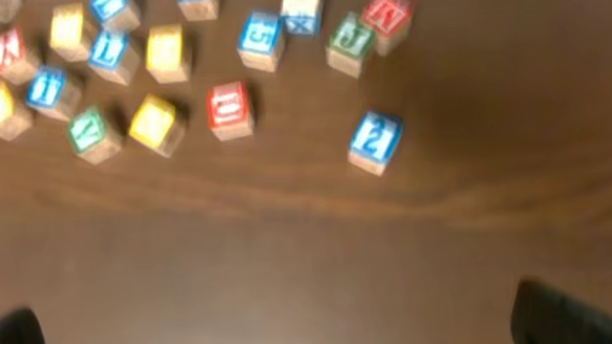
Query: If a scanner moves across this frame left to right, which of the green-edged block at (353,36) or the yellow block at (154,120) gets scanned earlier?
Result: The yellow block
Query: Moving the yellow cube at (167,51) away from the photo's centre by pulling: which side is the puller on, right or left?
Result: Left
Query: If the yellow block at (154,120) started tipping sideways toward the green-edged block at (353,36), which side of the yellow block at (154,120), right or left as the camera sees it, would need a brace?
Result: Right
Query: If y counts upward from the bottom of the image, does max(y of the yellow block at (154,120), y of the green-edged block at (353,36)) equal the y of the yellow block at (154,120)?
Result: No
